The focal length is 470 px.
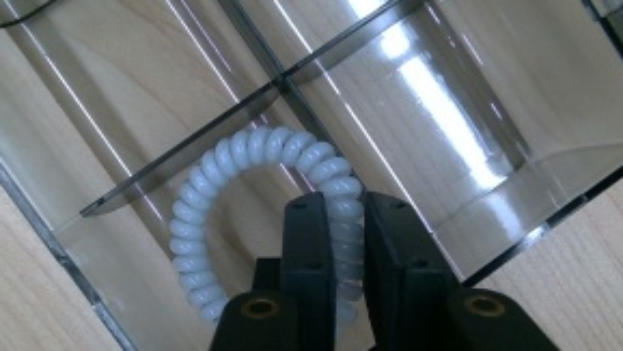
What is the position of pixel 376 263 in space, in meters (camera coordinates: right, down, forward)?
(0.012, 0.016, 0.084)

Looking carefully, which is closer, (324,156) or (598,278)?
(324,156)

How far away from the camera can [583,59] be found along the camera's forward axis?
148 mm

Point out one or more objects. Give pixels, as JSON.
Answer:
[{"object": "white spiral hair tie", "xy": [210, 184]}]

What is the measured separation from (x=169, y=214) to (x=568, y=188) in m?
0.11

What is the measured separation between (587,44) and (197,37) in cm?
11.9

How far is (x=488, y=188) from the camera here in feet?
0.48

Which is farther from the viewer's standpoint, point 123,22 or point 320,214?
point 123,22

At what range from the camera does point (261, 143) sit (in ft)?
0.31

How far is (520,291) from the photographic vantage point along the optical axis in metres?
0.15

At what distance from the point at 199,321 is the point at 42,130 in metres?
0.07

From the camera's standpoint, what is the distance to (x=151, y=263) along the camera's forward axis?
5.37 inches

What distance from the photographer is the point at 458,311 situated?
66 mm

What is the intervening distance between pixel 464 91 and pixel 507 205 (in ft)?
0.12

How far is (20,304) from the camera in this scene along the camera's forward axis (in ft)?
0.43

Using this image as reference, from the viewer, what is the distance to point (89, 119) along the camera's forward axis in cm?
13.5

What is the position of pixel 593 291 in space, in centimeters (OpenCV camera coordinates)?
(9.0, 3.7, 14.9)
